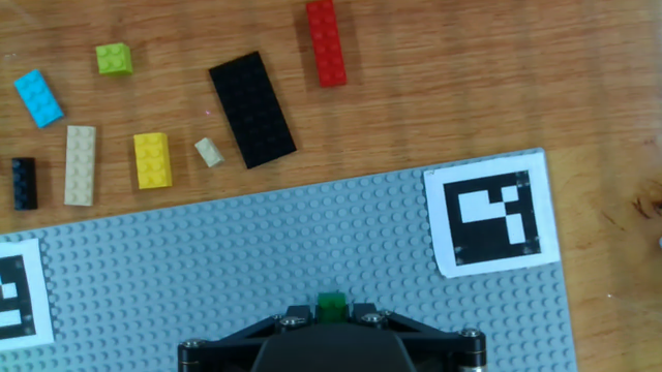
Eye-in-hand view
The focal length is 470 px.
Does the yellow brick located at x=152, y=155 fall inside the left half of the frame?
yes
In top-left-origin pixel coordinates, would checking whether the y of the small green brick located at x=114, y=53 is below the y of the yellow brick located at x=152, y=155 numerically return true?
yes
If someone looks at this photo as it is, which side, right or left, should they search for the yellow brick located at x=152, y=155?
left
